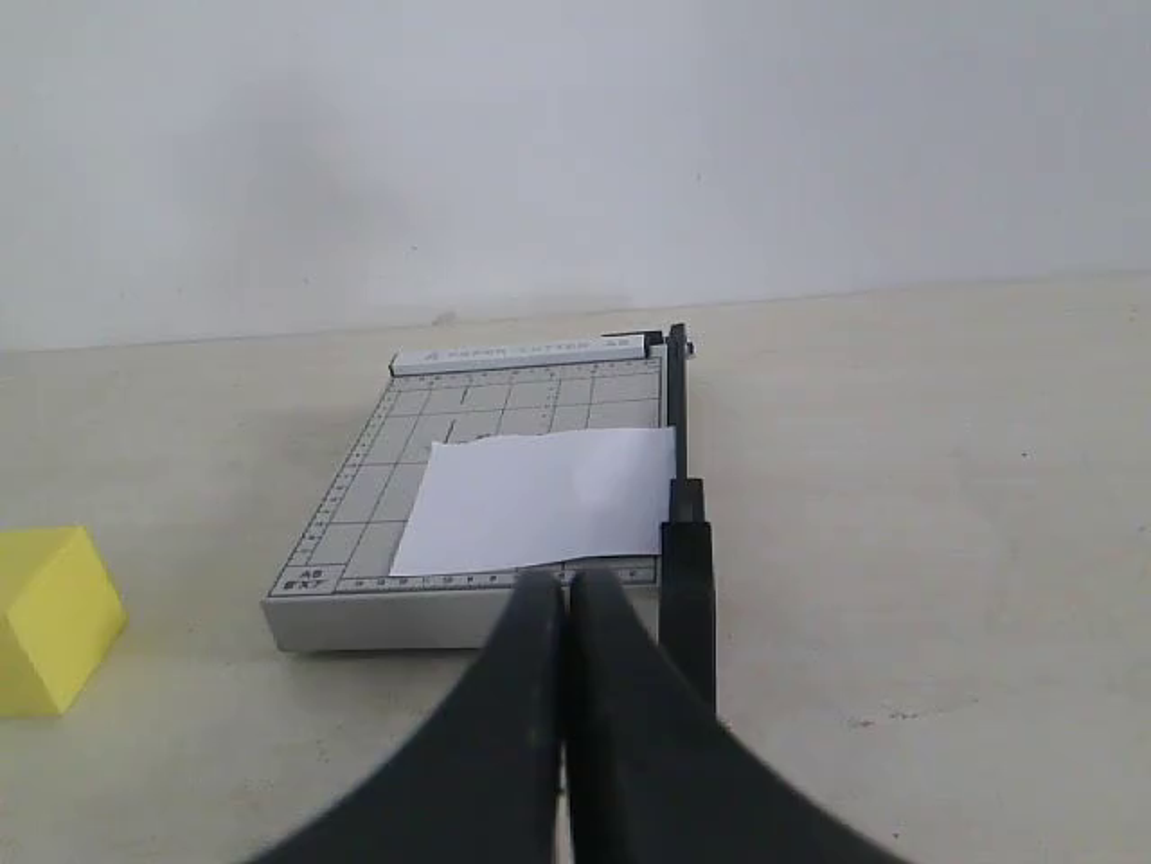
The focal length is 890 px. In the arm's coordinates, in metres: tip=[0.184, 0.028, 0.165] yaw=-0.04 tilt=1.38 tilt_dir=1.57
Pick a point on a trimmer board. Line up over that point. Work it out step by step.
Trimmer board: pixel (382, 488)
Where the gripper would land: below the picture
Gap right in the picture ≈ -0.121 m
Gap up in the picture ≈ 0.280 m
Picture right, in the arm's axes = (cos(yaw), sin(yaw)) = (cos(-0.04), sin(-0.04)) = (0.999, -0.040)
Picture up, in the arm's axes = (-sin(yaw), cos(yaw)) = (0.040, 0.999)
Move = gap right × picture right + gap up × picture up = -0.121 × (0.999, -0.040) + 0.280 × (0.040, 0.999) = (-0.110, 0.285) m
Target = tip + move = (0.184, 0.028) + (-0.110, 0.285) = (0.074, 0.313) m
Distance to move = √((-0.110)² + 0.285²) = 0.305 m
Lined up to begin with (within 0.02 m)? 0.305 ≥ 0.02, so no
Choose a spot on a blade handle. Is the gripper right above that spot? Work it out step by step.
Blade handle: pixel (684, 596)
Where the gripper would land: below the picture
Gap right in the picture ≈ 0.021 m
Gap up in the picture ≈ 0.147 m
Picture right, in the arm's axes = (cos(yaw), sin(yaw)) = (cos(-0.04), sin(-0.04)) = (0.999, -0.040)
Picture up, in the arm's axes = (-sin(yaw), cos(yaw)) = (0.040, 0.999)
Move = gap right × picture right + gap up × picture up = 0.021 × (0.999, -0.040) + 0.147 × (0.040, 0.999) = (0.027, 0.146) m
Target = tip + move = (0.184, 0.028) + (0.027, 0.146) = (0.211, 0.174) m
Distance to move = √(0.027² + 0.146²) = 0.148 m
Lined up (within 0.02 m)? 0.148 ≥ 0.02, so no
